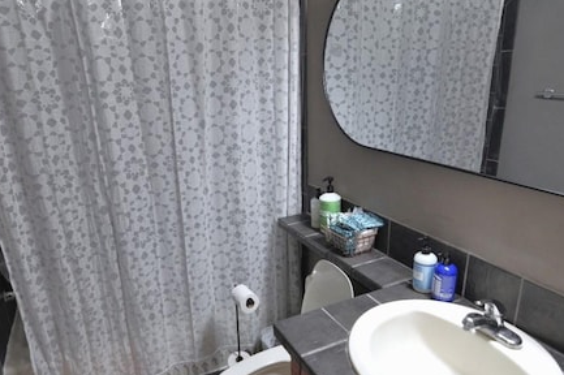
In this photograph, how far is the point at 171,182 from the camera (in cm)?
183

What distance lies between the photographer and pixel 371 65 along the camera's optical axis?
64.0 inches

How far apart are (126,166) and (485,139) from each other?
136cm

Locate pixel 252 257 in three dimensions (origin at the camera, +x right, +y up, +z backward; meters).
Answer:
(-0.16, -0.37, -2.13)

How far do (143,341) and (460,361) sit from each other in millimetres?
1474

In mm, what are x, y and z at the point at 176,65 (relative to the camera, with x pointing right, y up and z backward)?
(-446, 511, -1722)

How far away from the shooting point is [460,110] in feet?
4.23

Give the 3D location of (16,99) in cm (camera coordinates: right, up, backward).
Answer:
(-100, 33, -150)

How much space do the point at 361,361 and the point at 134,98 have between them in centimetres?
132

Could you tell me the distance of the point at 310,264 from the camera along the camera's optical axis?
7.36 ft

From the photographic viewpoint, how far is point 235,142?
191 cm

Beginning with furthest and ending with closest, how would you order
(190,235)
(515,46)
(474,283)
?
(190,235), (474,283), (515,46)

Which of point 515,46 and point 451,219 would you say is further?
point 451,219

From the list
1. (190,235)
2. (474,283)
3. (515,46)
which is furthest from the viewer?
(190,235)

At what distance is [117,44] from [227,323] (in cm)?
147

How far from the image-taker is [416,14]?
4.63 feet

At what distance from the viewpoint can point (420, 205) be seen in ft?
4.85

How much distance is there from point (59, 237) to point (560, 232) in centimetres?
176

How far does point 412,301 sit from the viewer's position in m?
1.28

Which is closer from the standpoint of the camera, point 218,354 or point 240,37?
point 240,37

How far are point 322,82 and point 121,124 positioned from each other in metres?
0.90

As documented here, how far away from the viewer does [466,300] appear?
4.35 feet

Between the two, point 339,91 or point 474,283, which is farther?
point 339,91
